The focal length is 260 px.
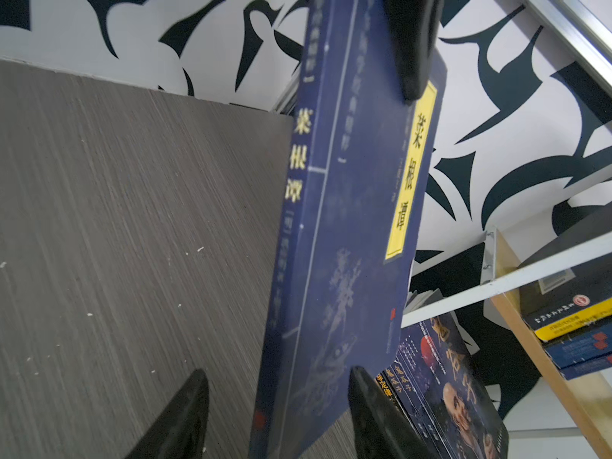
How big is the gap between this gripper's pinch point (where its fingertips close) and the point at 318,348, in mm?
18

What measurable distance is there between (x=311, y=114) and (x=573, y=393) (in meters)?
0.306

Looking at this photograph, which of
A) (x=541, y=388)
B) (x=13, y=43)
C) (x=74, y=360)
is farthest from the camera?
(x=541, y=388)

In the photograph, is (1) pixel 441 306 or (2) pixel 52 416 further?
(1) pixel 441 306

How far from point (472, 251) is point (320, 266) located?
52.1 centimetres

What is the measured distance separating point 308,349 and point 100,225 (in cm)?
24.8

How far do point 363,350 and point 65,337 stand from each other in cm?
21.8

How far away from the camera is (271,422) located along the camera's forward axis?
0.082 meters

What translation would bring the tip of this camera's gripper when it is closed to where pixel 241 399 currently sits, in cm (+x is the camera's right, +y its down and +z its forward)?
(-5.4, 10.5, 15.4)

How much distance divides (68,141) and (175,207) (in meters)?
0.120

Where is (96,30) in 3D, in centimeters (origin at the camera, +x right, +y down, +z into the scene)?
(-28.3, -25.3, 32.3)

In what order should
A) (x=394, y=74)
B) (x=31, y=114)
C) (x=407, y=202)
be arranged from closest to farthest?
(x=394, y=74), (x=407, y=202), (x=31, y=114)

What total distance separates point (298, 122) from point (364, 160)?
36 mm

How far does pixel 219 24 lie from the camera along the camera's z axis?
414 millimetres

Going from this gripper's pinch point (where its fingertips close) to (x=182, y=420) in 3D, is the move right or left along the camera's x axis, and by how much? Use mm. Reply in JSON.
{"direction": "left", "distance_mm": 22}

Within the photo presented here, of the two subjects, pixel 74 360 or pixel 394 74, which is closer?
pixel 394 74

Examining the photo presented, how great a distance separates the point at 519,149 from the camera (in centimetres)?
45.0

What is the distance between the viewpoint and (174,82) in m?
0.448

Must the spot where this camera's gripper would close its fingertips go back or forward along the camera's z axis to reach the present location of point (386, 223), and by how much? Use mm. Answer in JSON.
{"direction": "forward", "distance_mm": 38}

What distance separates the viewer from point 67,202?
22.1 centimetres

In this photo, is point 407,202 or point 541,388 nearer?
point 407,202

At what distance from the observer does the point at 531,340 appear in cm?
23.4

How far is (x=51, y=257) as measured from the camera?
19.4 centimetres

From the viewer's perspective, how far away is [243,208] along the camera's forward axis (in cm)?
37.0

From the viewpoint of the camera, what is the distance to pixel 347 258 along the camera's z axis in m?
0.102

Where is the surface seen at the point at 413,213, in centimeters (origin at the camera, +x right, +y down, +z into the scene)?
(6.6, -0.9, 16.7)

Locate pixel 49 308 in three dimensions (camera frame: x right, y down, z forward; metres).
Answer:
(-0.198, 0.057, 0.180)
